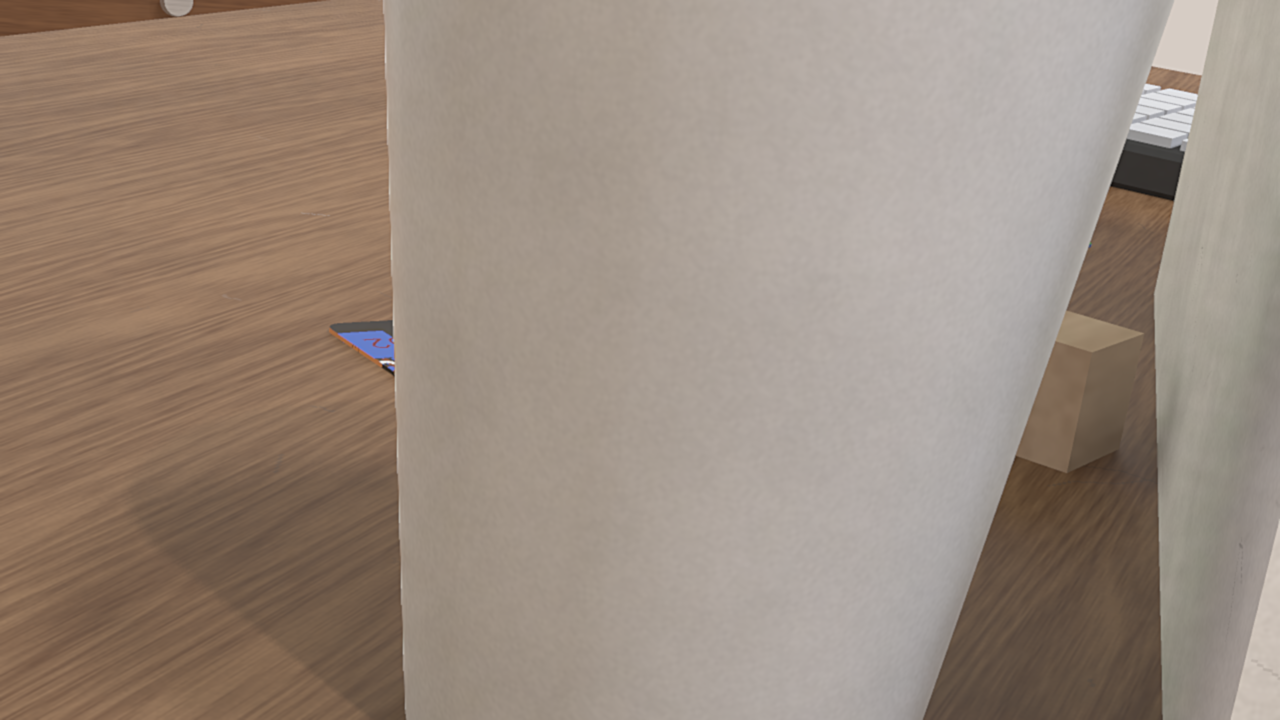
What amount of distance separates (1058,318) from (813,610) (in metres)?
0.039

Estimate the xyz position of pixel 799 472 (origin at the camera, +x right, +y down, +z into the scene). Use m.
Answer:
(0.015, 0.011, 0.189)

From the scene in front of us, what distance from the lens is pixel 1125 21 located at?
0.606 feet

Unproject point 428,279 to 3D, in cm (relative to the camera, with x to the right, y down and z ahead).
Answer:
(-2.1, -0.8, 19.8)

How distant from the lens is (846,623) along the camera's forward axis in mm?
199

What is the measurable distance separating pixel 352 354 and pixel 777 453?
176 mm

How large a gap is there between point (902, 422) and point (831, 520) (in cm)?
1.2

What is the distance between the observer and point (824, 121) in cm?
17.4

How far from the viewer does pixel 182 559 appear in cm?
26.1

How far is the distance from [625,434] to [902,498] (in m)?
0.028

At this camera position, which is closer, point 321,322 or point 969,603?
point 969,603

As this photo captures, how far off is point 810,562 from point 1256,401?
0.061m

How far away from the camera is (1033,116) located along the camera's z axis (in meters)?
0.181

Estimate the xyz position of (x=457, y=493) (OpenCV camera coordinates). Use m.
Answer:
(-0.018, 0.013, 0.202)

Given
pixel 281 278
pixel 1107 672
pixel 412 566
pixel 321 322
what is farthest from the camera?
pixel 281 278

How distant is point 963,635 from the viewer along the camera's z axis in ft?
0.892

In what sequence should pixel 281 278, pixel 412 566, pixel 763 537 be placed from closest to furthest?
pixel 763 537 < pixel 412 566 < pixel 281 278

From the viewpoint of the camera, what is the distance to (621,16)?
0.570 ft

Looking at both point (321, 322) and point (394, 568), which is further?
point (321, 322)

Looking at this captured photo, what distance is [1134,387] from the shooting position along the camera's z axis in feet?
1.314

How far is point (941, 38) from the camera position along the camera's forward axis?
17.3cm

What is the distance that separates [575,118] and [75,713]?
9.1cm

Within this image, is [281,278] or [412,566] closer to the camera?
[412,566]
